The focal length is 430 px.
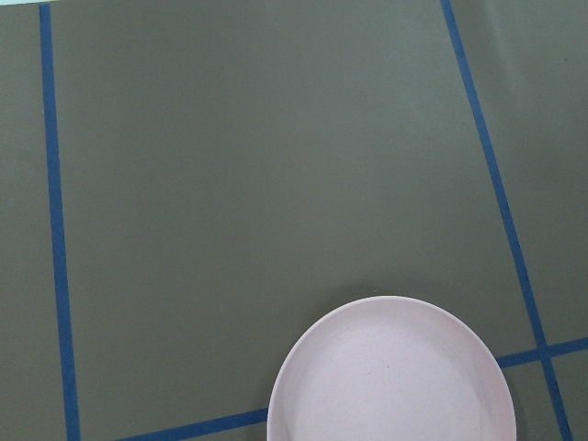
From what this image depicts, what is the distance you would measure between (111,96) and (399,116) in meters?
0.271

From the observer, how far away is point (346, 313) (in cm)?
35.4

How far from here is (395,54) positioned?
43.1 cm

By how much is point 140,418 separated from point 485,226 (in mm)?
347

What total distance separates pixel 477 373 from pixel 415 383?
53 millimetres

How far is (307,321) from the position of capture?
1.211ft

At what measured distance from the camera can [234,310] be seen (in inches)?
14.33

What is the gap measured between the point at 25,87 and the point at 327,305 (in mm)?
333

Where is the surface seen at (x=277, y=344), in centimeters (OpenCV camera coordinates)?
(-1.5, 10.4, 36.2)

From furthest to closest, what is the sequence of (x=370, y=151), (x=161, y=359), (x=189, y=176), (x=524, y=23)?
(x=524, y=23)
(x=370, y=151)
(x=189, y=176)
(x=161, y=359)

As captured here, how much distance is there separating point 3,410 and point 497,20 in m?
0.585

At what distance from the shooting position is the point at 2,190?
36.2 cm

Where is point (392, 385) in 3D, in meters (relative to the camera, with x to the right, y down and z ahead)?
(0.084, 0.139, 0.362)

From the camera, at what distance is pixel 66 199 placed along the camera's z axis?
366mm

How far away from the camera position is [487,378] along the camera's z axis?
359mm

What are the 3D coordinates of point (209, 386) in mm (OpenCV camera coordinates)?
(-70, 135, 350)

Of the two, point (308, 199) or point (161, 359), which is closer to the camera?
point (161, 359)

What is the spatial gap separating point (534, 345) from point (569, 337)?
3.6 centimetres

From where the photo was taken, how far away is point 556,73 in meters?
0.448

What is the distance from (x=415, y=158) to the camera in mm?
411

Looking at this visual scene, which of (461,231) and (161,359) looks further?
(461,231)

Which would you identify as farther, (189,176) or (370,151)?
(370,151)

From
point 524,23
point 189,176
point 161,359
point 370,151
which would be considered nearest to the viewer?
point 161,359
